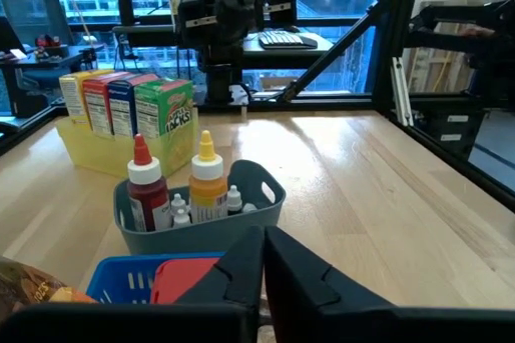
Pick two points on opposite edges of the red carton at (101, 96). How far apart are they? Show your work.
Actual size: about 8.2 cm
Opposite edges: (91, 127), (109, 74)
Size in the image = sqrt((109 - 91)^2 + (127 - 74)^2) = 56 px
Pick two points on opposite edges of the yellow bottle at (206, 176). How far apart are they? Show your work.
Actual size: about 2.9 cm
Opposite edges: (190, 176), (223, 176)
Size in the image = 223 - 190 = 33 px
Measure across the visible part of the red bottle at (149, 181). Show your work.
Actual size: about 3.3 cm
Opposite edges: (127, 185), (165, 179)
Size in the image = sqrt((165 - 127)^2 + (185 - 179)^2) = 38 px
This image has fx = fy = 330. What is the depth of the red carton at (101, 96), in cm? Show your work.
Distance = focal length * actual size / size in the image = 330 * 8.2 / 56 = 48.3 cm
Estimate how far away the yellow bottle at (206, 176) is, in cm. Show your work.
Distance = focal length * actual size / size in the image = 330 * 2.9 / 33 = 29.0 cm
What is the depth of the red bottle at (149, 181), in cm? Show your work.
Distance = focal length * actual size / size in the image = 330 * 3.3 / 38 = 28.7 cm
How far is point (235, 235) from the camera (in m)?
0.288
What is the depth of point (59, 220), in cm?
37.3
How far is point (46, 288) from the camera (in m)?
0.171
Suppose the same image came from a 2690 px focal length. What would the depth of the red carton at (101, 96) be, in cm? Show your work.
Distance = focal length * actual size / size in the image = 2690 * 8.2 / 56 = 393.9 cm
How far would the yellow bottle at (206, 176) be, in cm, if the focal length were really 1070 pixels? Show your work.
Distance = focal length * actual size / size in the image = 1070 * 2.9 / 33 = 94.0 cm
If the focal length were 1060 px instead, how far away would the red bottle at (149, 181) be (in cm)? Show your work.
Distance = focal length * actual size / size in the image = 1060 * 3.3 / 38 = 92.1 cm
